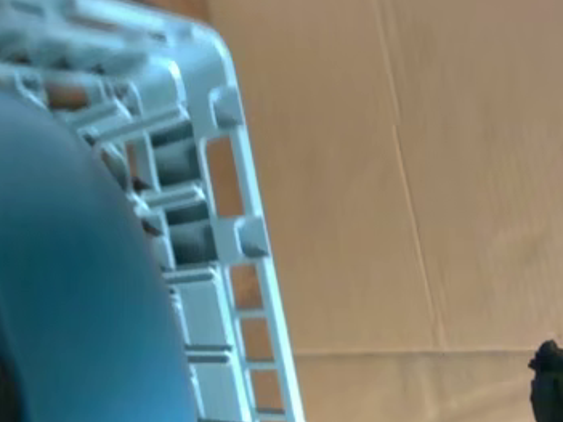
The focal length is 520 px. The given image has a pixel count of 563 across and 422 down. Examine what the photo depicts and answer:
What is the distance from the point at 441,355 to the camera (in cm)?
46.2

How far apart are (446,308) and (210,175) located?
0.234m

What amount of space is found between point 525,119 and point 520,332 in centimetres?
17.1

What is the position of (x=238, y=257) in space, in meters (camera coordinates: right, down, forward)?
(-0.032, 0.034, 0.385)

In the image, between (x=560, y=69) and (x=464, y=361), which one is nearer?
(x=560, y=69)

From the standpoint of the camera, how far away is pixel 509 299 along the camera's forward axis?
427 mm

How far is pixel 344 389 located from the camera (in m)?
0.516

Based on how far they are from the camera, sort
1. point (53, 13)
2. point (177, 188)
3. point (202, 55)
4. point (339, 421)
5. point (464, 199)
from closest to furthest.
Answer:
point (53, 13) < point (202, 55) < point (177, 188) < point (464, 199) < point (339, 421)

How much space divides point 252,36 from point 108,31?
234 mm

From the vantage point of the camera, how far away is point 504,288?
428mm

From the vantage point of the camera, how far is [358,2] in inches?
17.98

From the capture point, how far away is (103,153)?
0.383 metres

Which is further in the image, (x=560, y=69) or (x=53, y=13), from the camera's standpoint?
(x=560, y=69)

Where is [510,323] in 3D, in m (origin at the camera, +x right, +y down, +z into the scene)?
(0.186, 0.091, 0.429)

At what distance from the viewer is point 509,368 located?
43.5 cm

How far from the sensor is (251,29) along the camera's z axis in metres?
0.514

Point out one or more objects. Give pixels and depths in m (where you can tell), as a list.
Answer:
- dark blue plate (32, 273)
- cardboard wall (528, 129): 0.403 m

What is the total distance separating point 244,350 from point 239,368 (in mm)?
13
